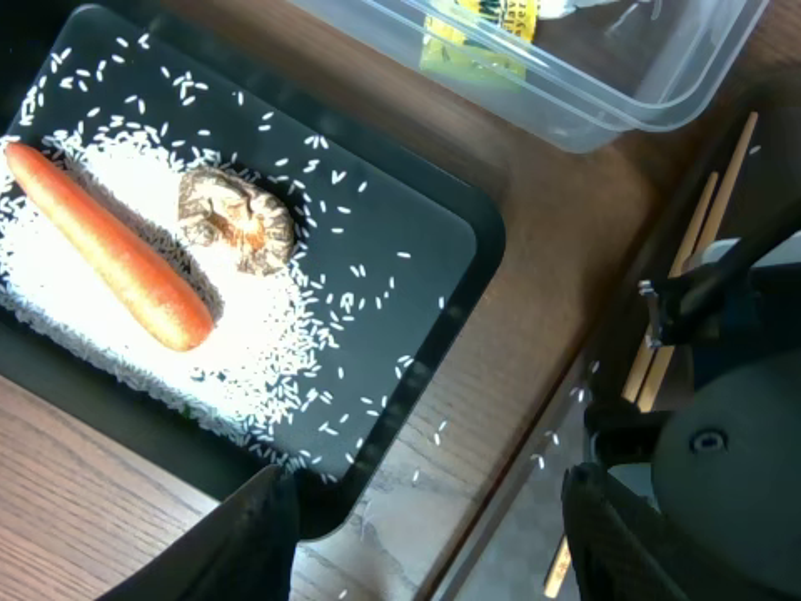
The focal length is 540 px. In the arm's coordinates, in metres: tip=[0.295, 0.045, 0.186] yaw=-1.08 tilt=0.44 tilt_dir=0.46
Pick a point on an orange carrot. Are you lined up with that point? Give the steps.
Orange carrot: pixel (154, 292)
Where the gripper would land: (423, 358)
Gap right in the picture ≈ -0.131 m
Gap up in the picture ≈ 0.034 m
Picture right, in the arm's axes = (cos(yaw), sin(yaw)) = (cos(-1.08), sin(-1.08)) = (0.471, -0.882)
Picture up, in the arm's axes = (-sin(yaw), cos(yaw)) = (0.882, 0.471)
Move = gap right × picture right + gap up × picture up = -0.131 × (0.471, -0.882) + 0.034 × (0.882, 0.471) = (-0.032, 0.132) m
New position = tip + move = (0.295, 0.045) + (-0.032, 0.132) = (0.263, 0.177) m
Distance to move = √((-0.032)² + 0.132²) = 0.136 m
Lined up (within 0.02 m)? 0.136 ≥ 0.02, so no
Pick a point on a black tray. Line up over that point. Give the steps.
Black tray: pixel (10, 30)
Where the gripper would land: (423, 358)
Gap right in the picture ≈ -0.208 m
Gap up in the picture ≈ 0.163 m
Picture right, in the arm's axes = (cos(yaw), sin(yaw)) = (cos(-1.08), sin(-1.08)) = (0.471, -0.882)
Picture up, in the arm's axes = (-sin(yaw), cos(yaw)) = (0.882, 0.471)
Move = gap right × picture right + gap up × picture up = -0.208 × (0.471, -0.882) + 0.163 × (0.882, 0.471) = (0.046, 0.260) m
New position = tip + move = (0.295, 0.045) + (0.046, 0.260) = (0.341, 0.305) m
Distance to move = √(0.046² + 0.260²) = 0.264 m
Lined up already (within 0.02 m)? 0.264 ≥ 0.02, so no
